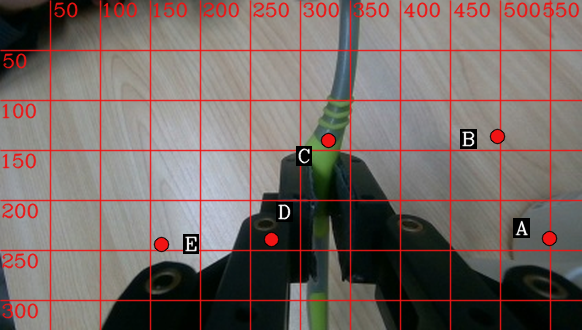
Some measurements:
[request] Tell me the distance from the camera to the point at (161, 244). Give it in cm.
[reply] 19.7 centimetres
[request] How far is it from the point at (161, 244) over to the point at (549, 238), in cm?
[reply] 21.8 centimetres
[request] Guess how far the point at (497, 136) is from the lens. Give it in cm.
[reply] 18.9 centimetres
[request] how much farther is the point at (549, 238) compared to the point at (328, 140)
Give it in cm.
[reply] 4.9 centimetres
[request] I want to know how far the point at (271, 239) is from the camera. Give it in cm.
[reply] 6.7 centimetres
